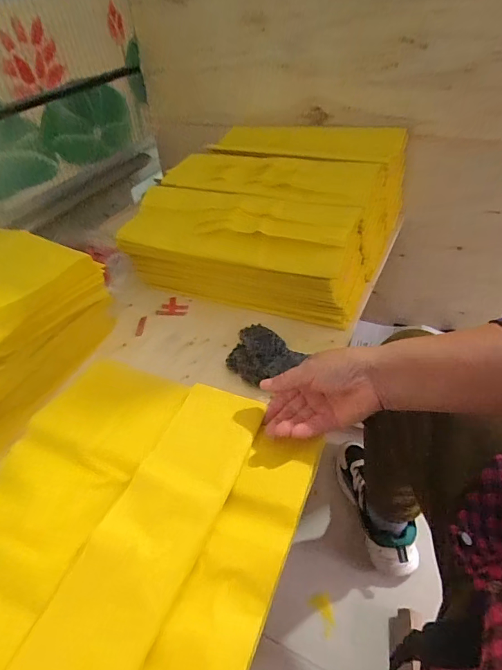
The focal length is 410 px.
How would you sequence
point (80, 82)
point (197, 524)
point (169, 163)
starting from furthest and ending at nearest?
point (169, 163) > point (80, 82) > point (197, 524)

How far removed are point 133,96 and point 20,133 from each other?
333mm

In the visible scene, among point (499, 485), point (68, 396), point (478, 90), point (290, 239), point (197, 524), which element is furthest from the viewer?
point (478, 90)

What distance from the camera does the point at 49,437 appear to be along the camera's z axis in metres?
0.40

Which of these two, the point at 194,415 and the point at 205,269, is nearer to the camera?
the point at 194,415

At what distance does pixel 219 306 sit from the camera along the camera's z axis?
0.68 meters

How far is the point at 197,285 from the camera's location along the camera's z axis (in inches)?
26.48

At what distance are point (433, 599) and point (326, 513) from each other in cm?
22.0

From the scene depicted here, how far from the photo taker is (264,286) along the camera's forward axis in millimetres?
603

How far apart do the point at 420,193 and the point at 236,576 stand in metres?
0.78

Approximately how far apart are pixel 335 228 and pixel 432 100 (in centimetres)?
42.5

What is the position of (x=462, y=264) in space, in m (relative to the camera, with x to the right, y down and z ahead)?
(0.466, -0.154, 0.890)

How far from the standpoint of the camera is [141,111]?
1010 millimetres

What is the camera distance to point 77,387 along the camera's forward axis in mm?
462

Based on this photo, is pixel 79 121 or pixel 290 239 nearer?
pixel 290 239

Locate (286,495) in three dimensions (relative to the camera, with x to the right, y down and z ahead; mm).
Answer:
(32, 143, 361)

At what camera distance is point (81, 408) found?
43.4cm

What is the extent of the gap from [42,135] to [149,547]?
77.4cm

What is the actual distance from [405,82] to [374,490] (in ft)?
2.38

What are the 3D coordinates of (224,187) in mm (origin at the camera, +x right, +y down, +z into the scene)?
(-45, -248, 679)

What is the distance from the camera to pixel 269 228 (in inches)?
22.21

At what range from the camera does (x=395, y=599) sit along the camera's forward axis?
69.9 centimetres

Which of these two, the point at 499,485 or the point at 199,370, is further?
the point at 199,370
